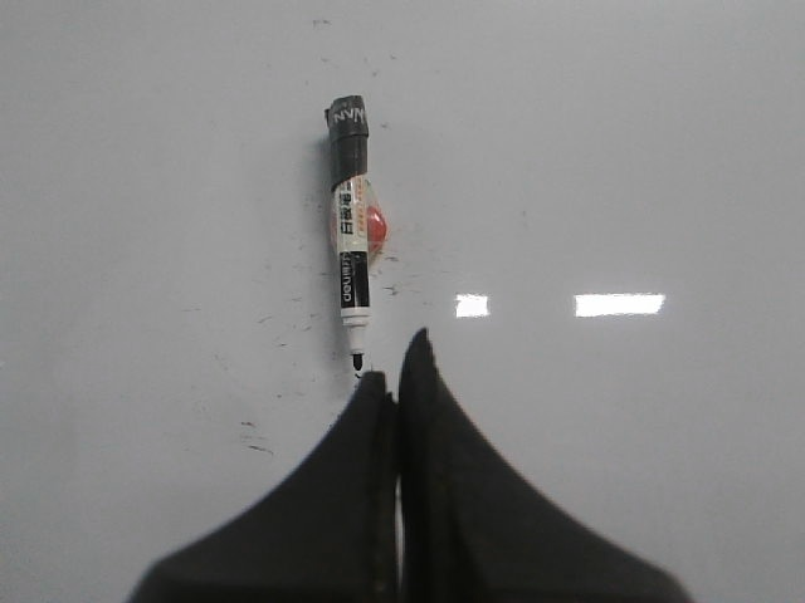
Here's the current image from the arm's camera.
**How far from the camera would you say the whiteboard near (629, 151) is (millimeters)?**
Maybe 339 mm.

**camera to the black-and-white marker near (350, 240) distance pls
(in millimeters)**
The depth is 307 mm.

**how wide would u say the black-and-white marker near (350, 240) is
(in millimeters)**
16 mm wide.

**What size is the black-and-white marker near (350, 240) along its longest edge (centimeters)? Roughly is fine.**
It measures roughly 13 cm.

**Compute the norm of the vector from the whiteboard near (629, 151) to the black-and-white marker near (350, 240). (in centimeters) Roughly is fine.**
It's about 16 cm.

